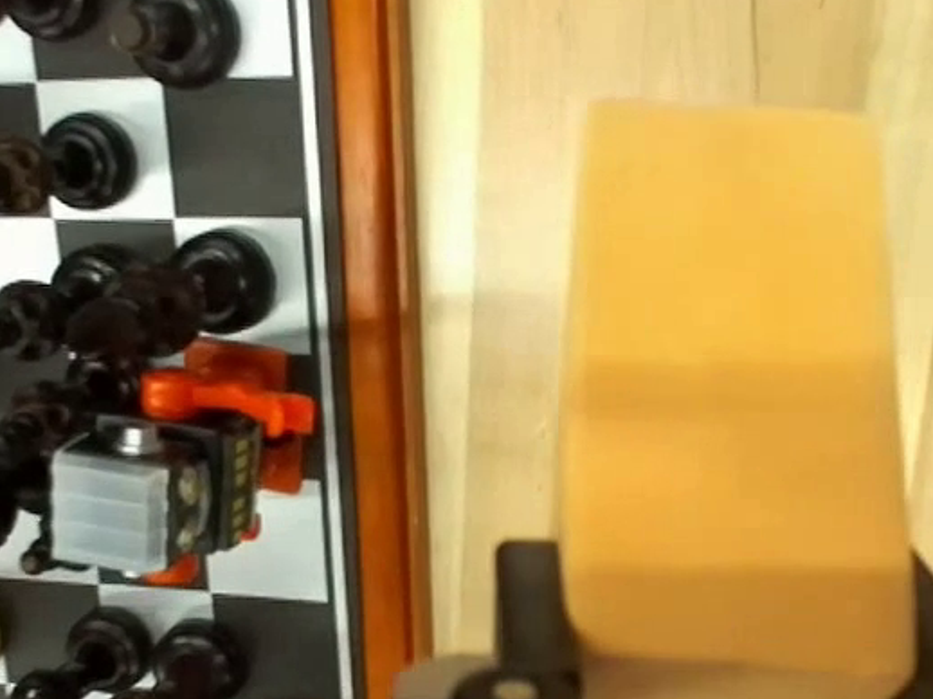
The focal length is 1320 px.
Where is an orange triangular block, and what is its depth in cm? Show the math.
Position in the image: (739, 359)
Opposite edges: (559, 448), (899, 441)
Span in the image = √((899 - 559)² + (448 - 441)²) = 340 px
Real span ≈ 3.9 cm
Distance from the camera = focal length × real span / span in the image = 1320 × 3.9 / 340 = 15.1 cm
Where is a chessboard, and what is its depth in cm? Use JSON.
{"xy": [380, 289], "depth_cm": 38.8}
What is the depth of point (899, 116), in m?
0.35
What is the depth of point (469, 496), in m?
0.42
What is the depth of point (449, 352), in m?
0.41
